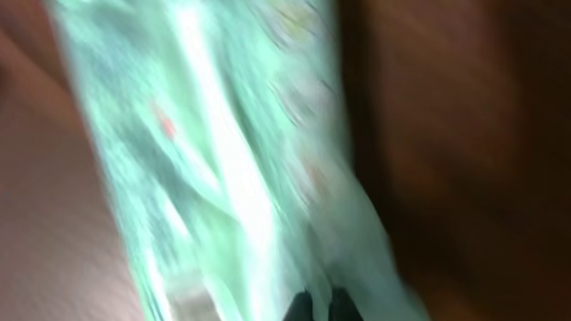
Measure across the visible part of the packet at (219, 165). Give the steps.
Actual size ≈ 8.0 cm
Edges: (108, 197), (346, 130)
Size in the image = √((346 - 108)² + (197 - 130)²) = 247 px
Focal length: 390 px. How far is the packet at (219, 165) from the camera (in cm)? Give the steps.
Depth = focal length × actual size / size in the image = 390 × 8.0 / 247 = 12.6 cm
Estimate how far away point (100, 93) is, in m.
0.126
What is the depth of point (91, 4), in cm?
12.6
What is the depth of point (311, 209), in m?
0.120
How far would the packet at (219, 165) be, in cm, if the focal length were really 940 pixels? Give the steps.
Depth = focal length × actual size / size in the image = 940 × 8.0 / 247 = 30.4 cm
